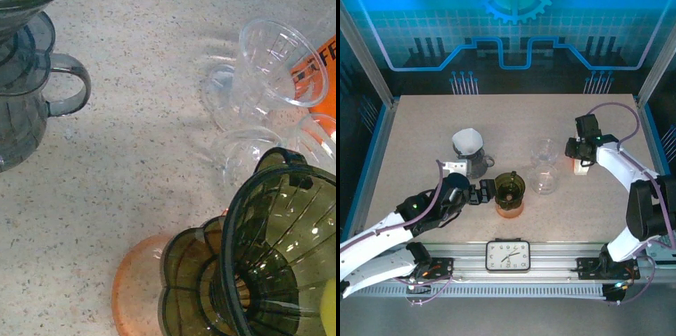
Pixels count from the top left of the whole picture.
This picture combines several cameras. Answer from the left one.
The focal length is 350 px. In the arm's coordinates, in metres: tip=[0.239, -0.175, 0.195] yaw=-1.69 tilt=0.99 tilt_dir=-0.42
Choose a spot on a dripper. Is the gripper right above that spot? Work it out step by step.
Dripper: pixel (314, 256)
Spot straight below the gripper: (45, 319)
Error right in the picture ≈ 0.121 m
Error up in the picture ≈ 0.031 m
Picture right, in the arm's axes = (cos(yaw), sin(yaw)) = (cos(-1.69), sin(-1.69)) = (-0.119, -0.993)
Picture up, in the arm's axes = (-sin(yaw), cos(yaw)) = (0.993, -0.119)
Move = error right × picture right + error up × picture up = 0.121 × (-0.119, -0.993) + 0.031 × (0.993, -0.119) = (0.016, -0.124) m
New position = tip + move = (0.239, -0.175) + (0.016, -0.124) = (0.255, -0.299) m
Length of the move = √(0.016² + (-0.124)²) = 0.125 m
Lined up (within 0.02 m)? 0.125 ≥ 0.02, so no
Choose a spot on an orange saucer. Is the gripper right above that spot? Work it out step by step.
Orange saucer: pixel (140, 303)
Spot straight below the gripper: (45, 319)
Error right in the picture ≈ 0.072 m
Error up in the picture ≈ 0.014 m
Picture right, in the arm's axes = (cos(yaw), sin(yaw)) = (cos(-1.69), sin(-1.69)) = (-0.119, -0.993)
Picture up, in the arm's axes = (-sin(yaw), cos(yaw)) = (0.993, -0.119)
Move = error right × picture right + error up × picture up = 0.072 × (-0.119, -0.993) + 0.014 × (0.993, -0.119) = (0.005, -0.073) m
New position = tip + move = (0.239, -0.175) + (0.005, -0.073) = (0.244, -0.248) m
Length of the move = √(0.005² + (-0.073)²) = 0.073 m
Lined up (within 0.02 m)? 0.073 ≥ 0.02, so no
